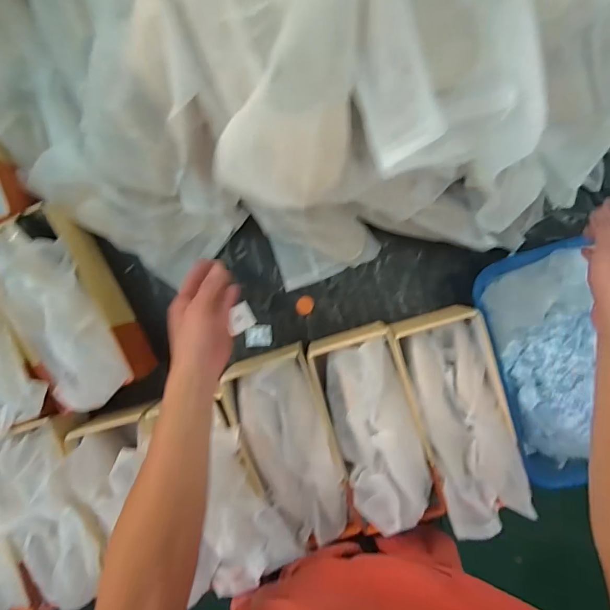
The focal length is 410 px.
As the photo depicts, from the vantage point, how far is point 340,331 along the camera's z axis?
65.5 cm

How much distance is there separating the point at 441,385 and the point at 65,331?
0.532m

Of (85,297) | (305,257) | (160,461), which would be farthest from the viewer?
(305,257)

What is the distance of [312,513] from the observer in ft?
1.922

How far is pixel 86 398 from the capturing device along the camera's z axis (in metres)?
0.570

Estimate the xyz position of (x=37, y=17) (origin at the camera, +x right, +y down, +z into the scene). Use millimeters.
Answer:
(-289, -310, 438)

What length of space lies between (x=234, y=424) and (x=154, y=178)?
1.160 ft

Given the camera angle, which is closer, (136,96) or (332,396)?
(136,96)

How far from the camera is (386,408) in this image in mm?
554

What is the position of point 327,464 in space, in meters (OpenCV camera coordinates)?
(0.032, 0.224, 0.571)

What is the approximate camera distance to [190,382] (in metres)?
0.454

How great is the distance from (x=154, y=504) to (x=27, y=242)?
0.378 m

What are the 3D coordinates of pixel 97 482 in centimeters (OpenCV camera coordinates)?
(-29.8, 25.5, 58.5)

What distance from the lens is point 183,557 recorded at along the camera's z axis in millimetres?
407

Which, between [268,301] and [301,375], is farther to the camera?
[268,301]

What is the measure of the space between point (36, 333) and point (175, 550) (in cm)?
36.4

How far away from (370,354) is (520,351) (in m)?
0.248

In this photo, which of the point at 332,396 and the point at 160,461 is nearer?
the point at 160,461

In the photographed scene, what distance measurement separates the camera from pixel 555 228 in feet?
2.055

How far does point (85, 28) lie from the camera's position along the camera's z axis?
44.8 cm

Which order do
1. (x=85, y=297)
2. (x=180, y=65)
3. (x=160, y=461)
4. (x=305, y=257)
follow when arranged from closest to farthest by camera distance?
(x=180, y=65), (x=160, y=461), (x=85, y=297), (x=305, y=257)

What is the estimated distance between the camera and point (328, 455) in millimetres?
568

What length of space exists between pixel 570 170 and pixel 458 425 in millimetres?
363
